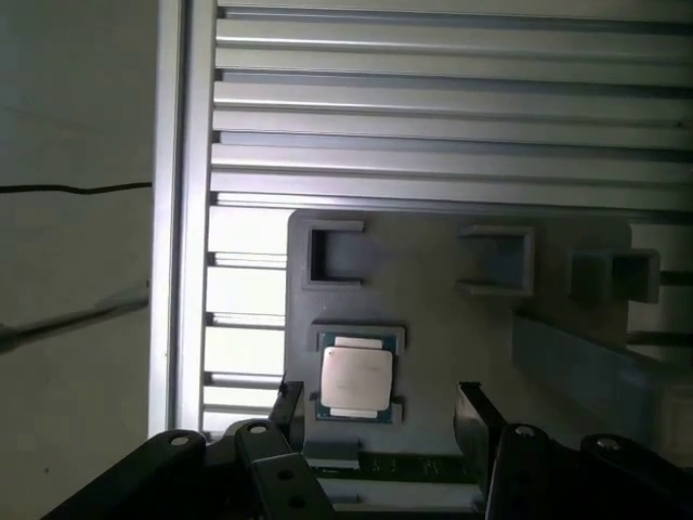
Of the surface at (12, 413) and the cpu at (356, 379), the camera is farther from the surface at (12, 413).
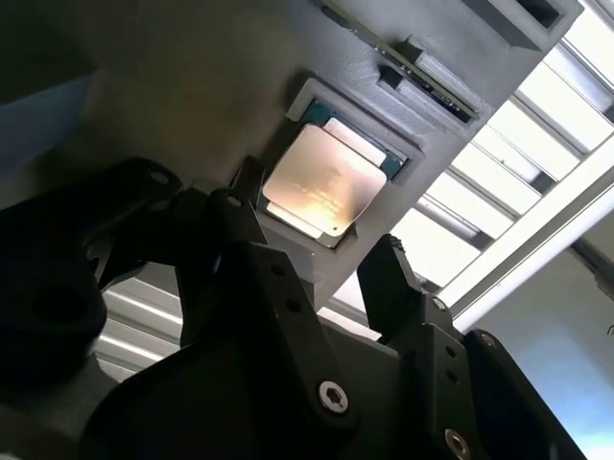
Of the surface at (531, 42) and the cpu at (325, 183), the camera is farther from the cpu at (325, 183).
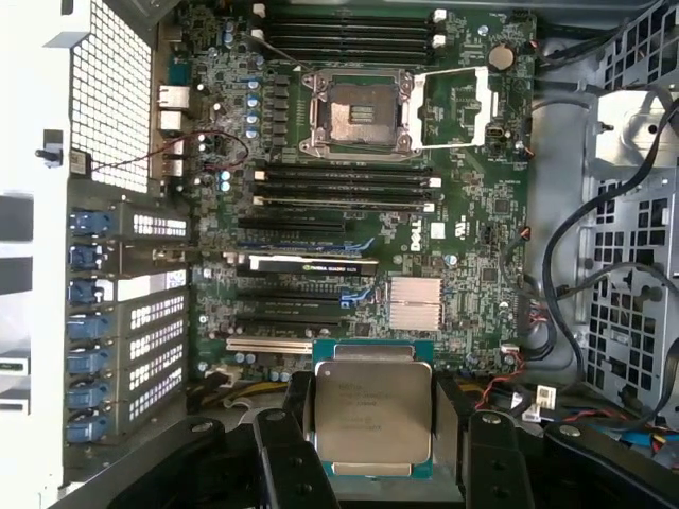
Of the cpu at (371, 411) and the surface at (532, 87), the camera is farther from the surface at (532, 87).
